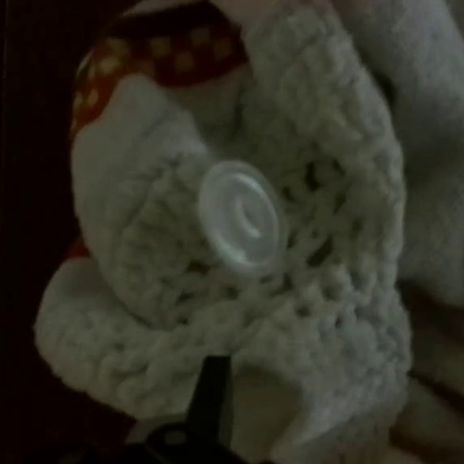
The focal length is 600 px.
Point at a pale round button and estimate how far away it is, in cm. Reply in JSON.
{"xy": [242, 217], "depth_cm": 16.1}
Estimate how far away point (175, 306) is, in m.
0.172
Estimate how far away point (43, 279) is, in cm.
23.9
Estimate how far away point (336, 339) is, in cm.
16.4
